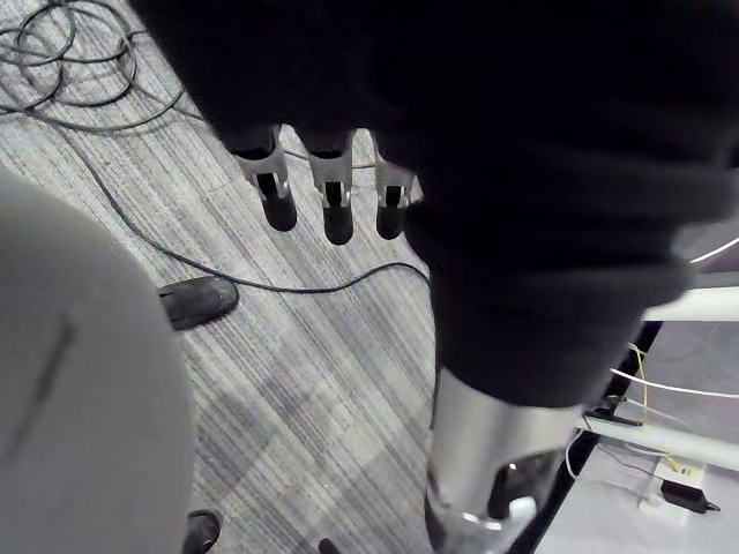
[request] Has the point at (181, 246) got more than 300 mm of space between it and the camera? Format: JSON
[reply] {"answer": true}
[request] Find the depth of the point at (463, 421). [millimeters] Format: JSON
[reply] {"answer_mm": 72}
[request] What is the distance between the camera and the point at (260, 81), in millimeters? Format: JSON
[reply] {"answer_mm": 64}
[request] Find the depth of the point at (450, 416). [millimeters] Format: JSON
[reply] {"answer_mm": 73}
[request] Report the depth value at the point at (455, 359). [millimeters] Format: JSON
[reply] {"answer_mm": 66}
